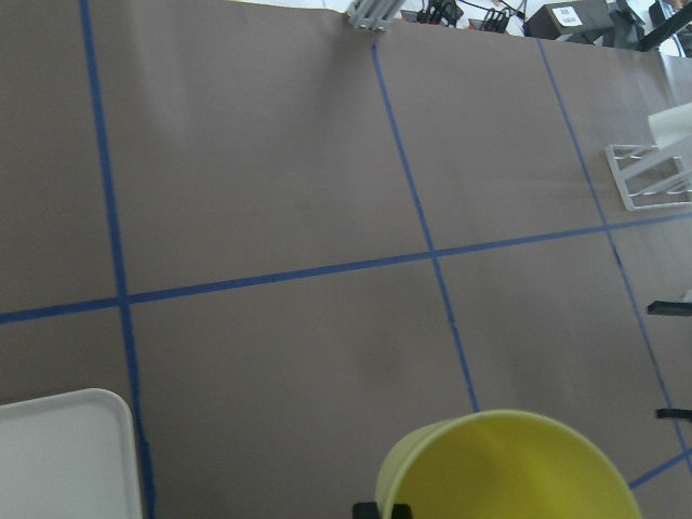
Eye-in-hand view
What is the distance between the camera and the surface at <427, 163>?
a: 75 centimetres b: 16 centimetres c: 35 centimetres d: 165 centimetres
a: 75 centimetres
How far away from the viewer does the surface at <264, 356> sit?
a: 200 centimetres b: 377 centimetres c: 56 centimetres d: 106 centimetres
c: 56 centimetres
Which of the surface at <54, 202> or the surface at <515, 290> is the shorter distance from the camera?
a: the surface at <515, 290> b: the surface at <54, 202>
b: the surface at <54, 202>
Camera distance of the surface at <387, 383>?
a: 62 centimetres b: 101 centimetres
a: 62 centimetres
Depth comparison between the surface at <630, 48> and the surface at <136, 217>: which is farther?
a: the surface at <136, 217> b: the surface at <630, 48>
b: the surface at <630, 48>
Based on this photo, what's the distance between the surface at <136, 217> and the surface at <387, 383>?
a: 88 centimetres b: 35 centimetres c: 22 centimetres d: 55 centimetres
b: 35 centimetres
